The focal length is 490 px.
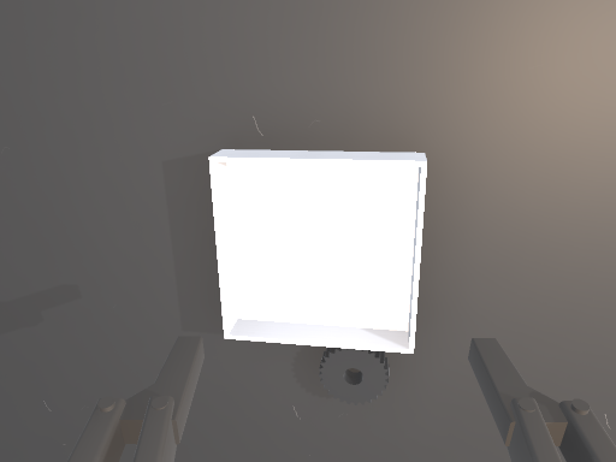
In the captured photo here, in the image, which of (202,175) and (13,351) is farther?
(13,351)

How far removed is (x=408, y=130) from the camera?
293mm

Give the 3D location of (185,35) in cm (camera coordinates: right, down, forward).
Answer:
(-7.4, -11.9, 29.5)

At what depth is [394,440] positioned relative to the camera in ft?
1.23

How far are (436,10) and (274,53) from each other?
0.09m

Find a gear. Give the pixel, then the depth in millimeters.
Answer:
[351, 380], 349 millimeters

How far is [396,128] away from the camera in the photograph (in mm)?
294

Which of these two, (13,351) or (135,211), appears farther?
(13,351)

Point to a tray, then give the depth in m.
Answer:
(319, 246), 0.325 m

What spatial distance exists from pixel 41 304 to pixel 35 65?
18.2cm

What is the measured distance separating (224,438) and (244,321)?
11.9cm

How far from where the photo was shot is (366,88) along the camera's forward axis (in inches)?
11.36

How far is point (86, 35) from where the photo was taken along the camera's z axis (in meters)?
0.30

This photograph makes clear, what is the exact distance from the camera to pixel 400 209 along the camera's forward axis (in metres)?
0.31

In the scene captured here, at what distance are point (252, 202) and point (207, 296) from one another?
3.28 inches

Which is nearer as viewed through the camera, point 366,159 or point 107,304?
point 366,159

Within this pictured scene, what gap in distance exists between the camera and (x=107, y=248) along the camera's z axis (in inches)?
14.02

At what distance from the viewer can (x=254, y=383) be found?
37.6 centimetres

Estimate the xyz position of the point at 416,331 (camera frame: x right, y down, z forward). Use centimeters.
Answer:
(7.6, 7.0, 33.8)
